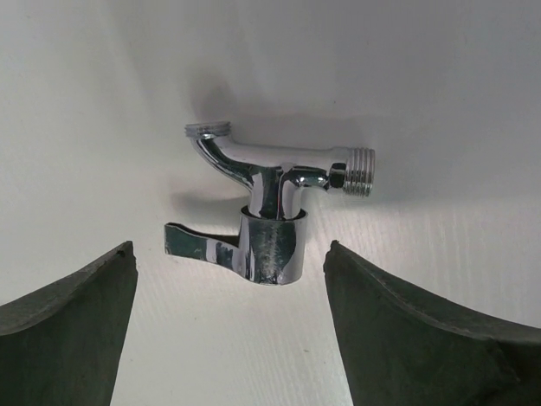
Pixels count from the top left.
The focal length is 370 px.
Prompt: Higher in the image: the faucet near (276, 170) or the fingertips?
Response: In the image, the faucet near (276, 170) appears higher than the fingertips.

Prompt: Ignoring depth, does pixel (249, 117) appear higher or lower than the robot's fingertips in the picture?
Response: In the picture, pixel (249, 117) appears higher than the robot's fingertips.

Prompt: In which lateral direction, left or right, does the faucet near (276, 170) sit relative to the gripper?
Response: It's right for the faucet.

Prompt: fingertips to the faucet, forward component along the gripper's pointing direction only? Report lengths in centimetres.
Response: Roughly 2.0 cm.

